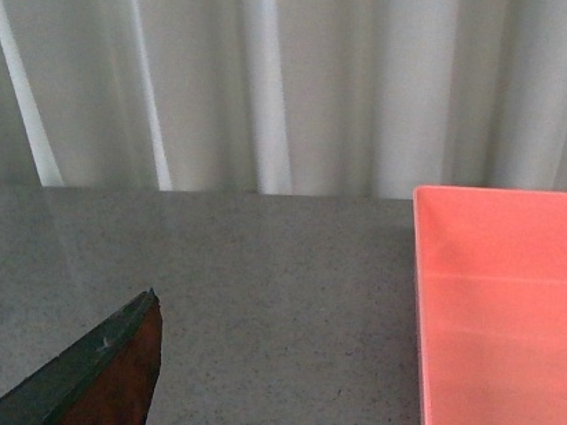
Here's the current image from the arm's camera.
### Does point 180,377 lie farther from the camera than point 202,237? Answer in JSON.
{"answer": false}

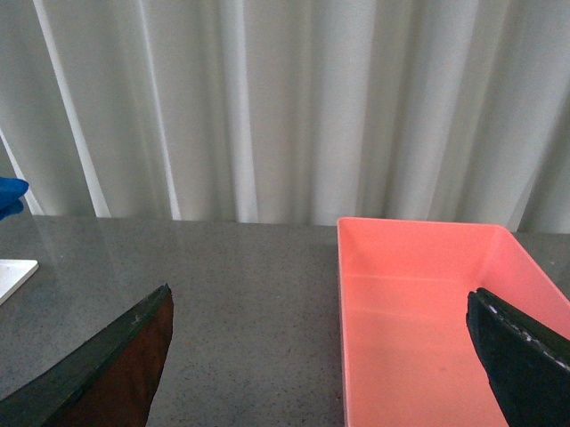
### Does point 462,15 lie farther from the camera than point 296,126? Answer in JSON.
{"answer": false}

